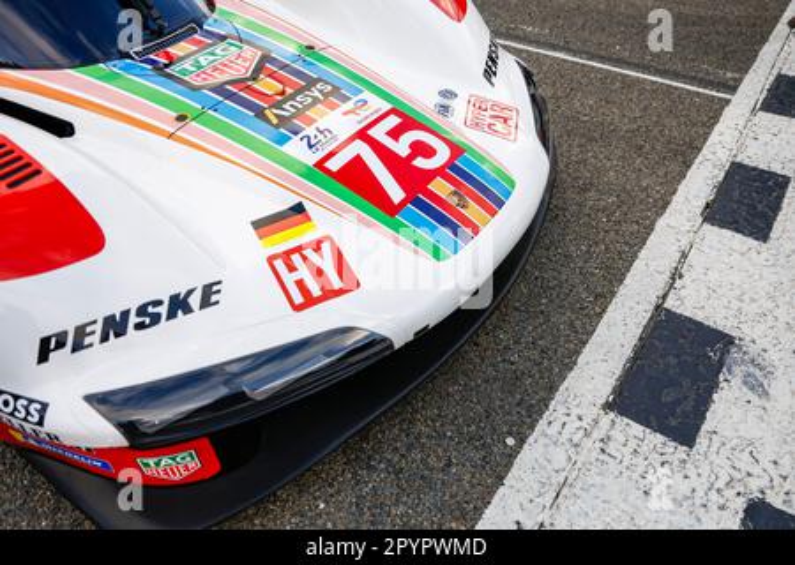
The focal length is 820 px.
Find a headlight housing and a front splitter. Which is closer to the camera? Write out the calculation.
Headlight housing: pixel (237, 389), depth ≈ 167.1 cm
Front splitter: pixel (294, 424), depth ≈ 185.3 cm
Depths: 167.1 < 185.3
Answer: headlight housing
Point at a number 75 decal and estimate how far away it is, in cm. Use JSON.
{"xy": [391, 161], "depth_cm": 199.0}
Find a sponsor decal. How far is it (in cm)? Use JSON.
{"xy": [129, 322], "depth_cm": 169.6}
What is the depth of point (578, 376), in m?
2.18
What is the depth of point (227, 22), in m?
2.30
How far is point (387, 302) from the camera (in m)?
1.78
